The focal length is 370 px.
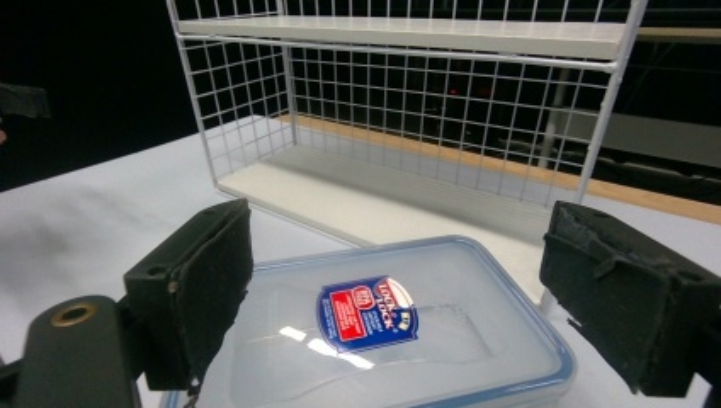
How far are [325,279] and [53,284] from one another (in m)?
0.272

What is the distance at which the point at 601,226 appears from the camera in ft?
0.252

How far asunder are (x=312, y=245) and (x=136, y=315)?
31.3cm

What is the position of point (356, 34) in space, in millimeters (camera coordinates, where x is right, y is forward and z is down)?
(-3, 299, -137)

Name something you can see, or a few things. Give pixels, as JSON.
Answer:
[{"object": "white wire-grid shelf rack", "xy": [407, 94]}, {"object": "clear rectangular plastic container", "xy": [383, 339]}]

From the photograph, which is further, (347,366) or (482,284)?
(482,284)

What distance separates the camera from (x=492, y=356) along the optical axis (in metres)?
0.185

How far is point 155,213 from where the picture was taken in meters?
0.434

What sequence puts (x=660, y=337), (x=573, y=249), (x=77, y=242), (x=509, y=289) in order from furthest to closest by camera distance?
(x=77, y=242)
(x=509, y=289)
(x=573, y=249)
(x=660, y=337)

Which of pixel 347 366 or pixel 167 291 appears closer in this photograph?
pixel 167 291

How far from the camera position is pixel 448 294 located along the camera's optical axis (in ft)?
0.722

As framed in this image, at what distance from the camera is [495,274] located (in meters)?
0.233

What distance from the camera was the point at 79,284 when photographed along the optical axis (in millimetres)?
328

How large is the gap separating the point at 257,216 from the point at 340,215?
99 millimetres

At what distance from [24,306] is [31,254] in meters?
0.088

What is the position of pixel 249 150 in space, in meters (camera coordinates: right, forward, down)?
(-0.179, 0.597, -0.086)

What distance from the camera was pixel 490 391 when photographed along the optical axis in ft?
0.552

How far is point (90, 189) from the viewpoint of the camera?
0.487 metres
